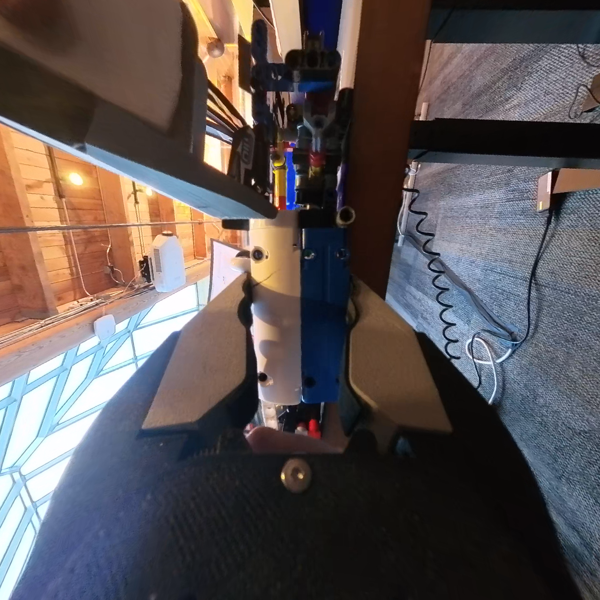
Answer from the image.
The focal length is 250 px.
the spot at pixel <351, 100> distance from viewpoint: 125 mm
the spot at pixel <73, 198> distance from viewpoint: 2901 mm
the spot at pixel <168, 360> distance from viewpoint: 80 mm
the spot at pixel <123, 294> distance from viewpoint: 3205 mm
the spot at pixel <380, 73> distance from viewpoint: 123 mm
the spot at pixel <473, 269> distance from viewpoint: 1074 mm
